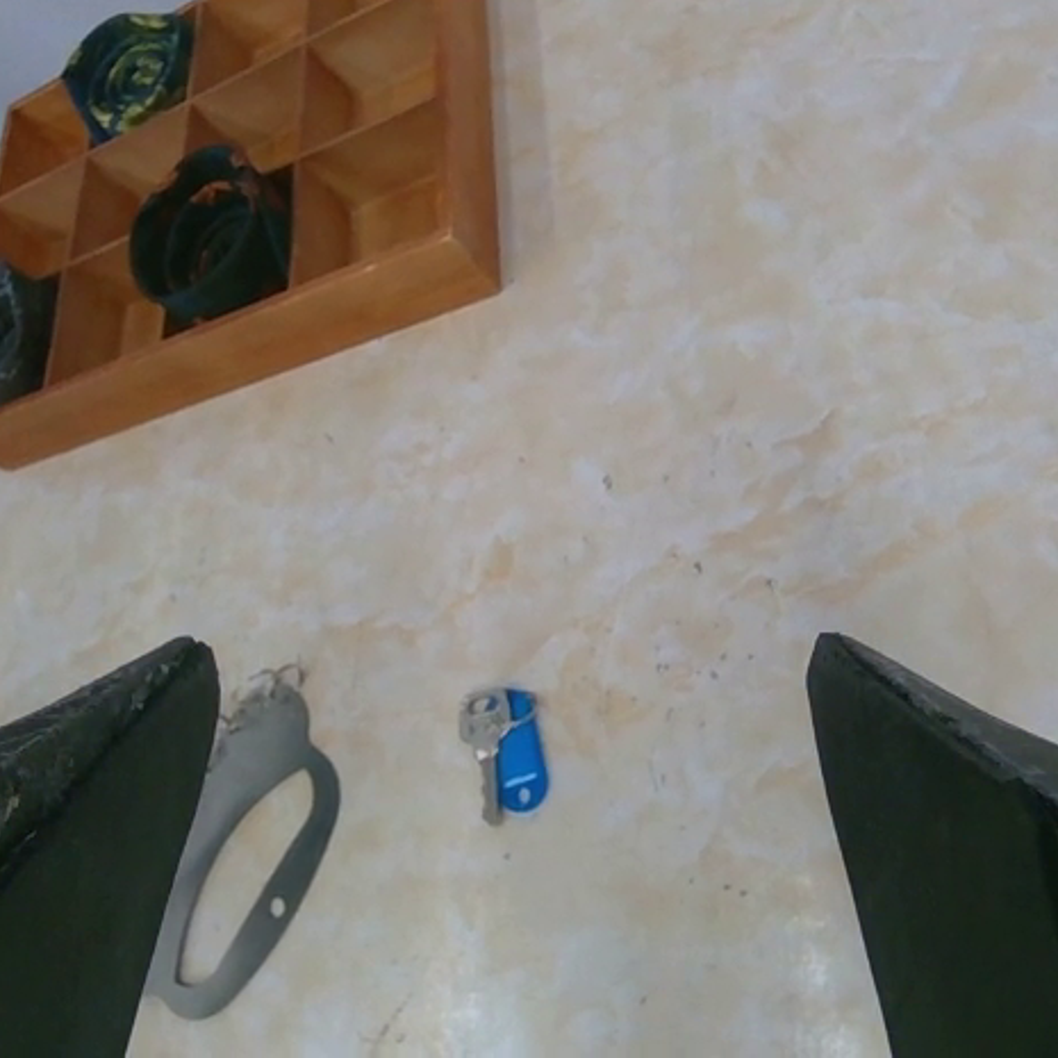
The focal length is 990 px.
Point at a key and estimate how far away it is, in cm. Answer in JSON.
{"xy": [481, 711], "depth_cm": 40.0}
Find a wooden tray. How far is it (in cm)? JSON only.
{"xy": [342, 67], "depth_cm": 53.8}
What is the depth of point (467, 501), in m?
0.441
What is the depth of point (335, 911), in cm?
40.0
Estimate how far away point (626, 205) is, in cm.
46.0
